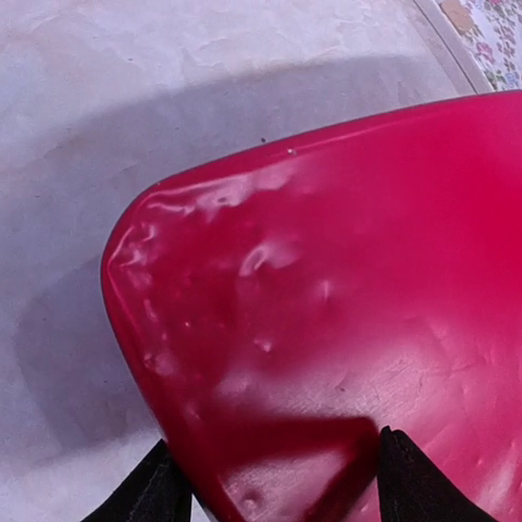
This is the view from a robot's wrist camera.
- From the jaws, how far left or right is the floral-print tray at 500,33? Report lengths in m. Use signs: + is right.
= 0.170
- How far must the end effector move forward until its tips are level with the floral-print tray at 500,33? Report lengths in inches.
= 8.4
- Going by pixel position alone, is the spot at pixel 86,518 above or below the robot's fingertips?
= below
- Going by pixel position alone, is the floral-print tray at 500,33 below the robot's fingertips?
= no
